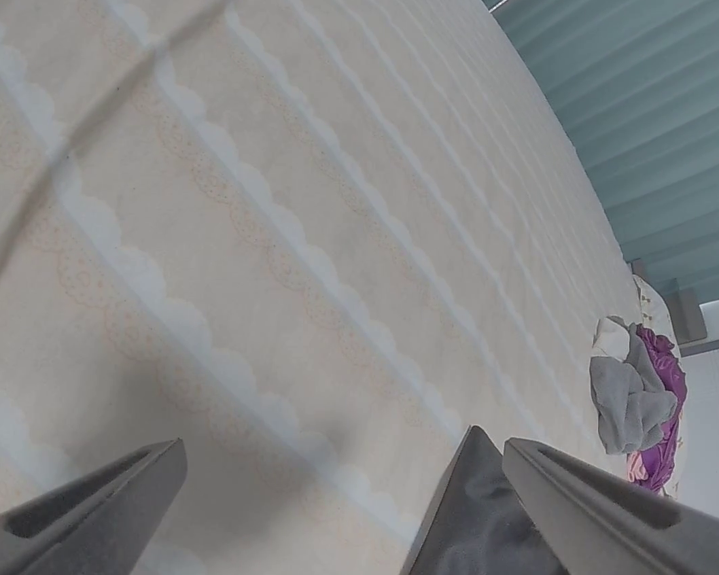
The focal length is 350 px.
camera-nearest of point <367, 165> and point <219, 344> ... point <219, 344>
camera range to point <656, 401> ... 443mm
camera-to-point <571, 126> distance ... 1255mm
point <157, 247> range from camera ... 137mm
